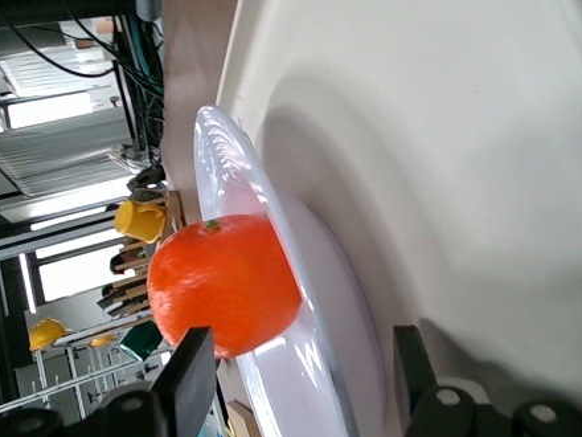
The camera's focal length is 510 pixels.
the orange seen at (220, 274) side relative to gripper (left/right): left
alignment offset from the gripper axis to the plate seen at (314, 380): right: 0.0 cm, down: 6.0 cm
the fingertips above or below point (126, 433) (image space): above
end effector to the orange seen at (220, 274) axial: 5.5 cm
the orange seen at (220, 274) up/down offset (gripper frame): up: 0.5 cm
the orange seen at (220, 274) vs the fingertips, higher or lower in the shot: higher
